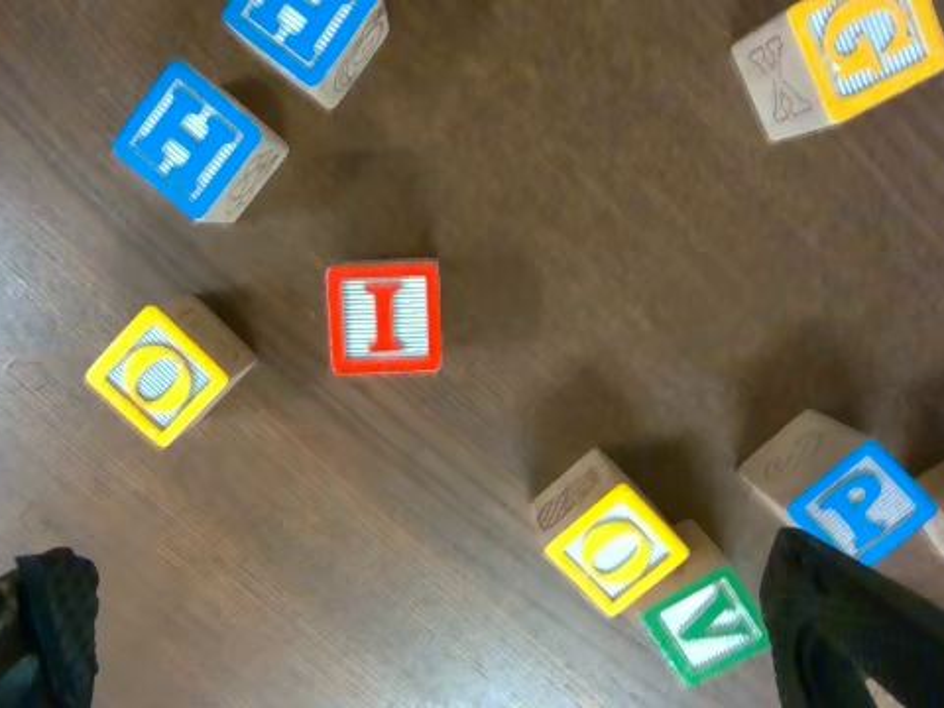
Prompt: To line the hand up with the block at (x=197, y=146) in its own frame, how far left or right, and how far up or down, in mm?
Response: 54 millimetres to the left, 48 millimetres up

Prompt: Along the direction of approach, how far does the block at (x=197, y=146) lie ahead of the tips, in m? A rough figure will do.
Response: About 0.10 metres

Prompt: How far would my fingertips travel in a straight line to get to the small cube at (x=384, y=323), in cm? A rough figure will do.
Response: About 9 centimetres

